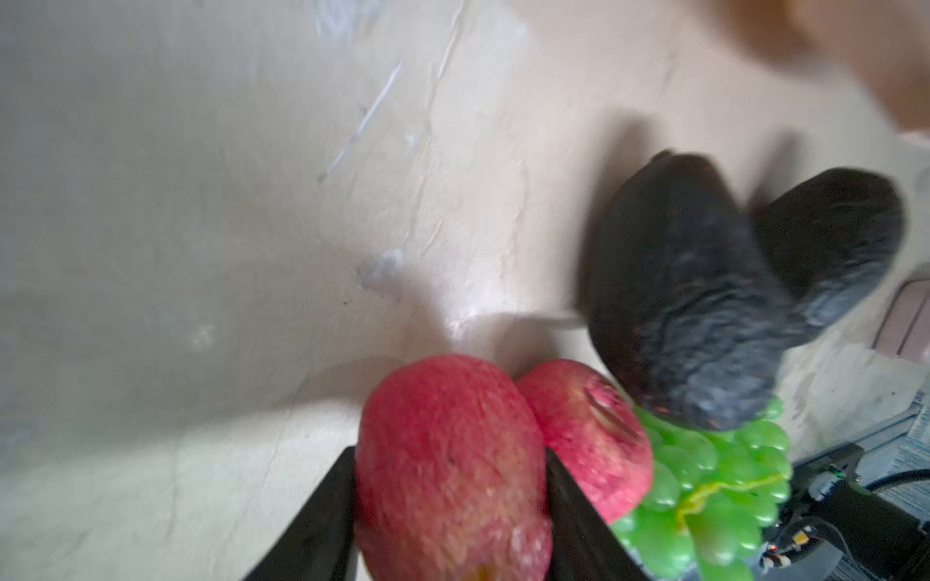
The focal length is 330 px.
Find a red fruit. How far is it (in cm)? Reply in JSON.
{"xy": [450, 452], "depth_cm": 7.1}
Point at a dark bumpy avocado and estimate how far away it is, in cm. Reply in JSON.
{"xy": [689, 301], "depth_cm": 9.8}
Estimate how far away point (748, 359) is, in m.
0.10
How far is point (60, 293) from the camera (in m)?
0.08
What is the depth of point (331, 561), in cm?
7.0
